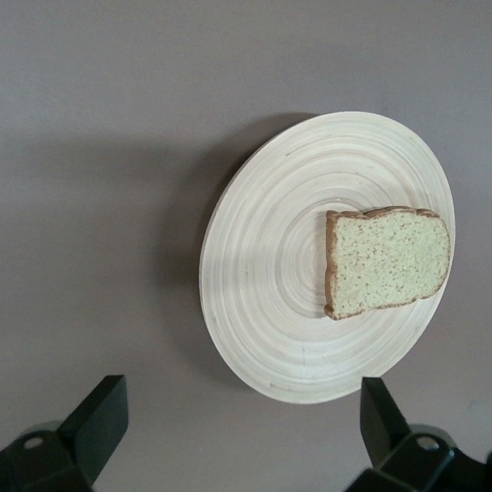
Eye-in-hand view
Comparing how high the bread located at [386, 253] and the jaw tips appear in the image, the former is higher.
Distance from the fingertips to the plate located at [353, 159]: 0.30 m.
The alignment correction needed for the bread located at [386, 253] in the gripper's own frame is 0.14 m to the right and 0.03 m up.
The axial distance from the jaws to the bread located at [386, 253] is 0.27 m.
